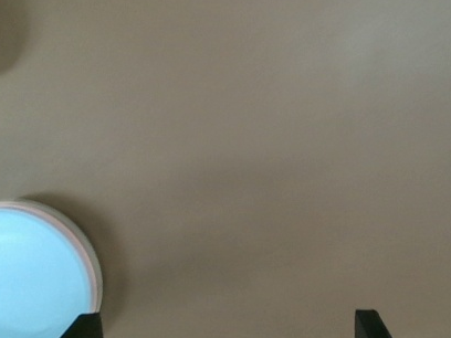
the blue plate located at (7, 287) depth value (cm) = 49.6
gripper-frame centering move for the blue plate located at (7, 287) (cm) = 28.0 left and 12.3 down
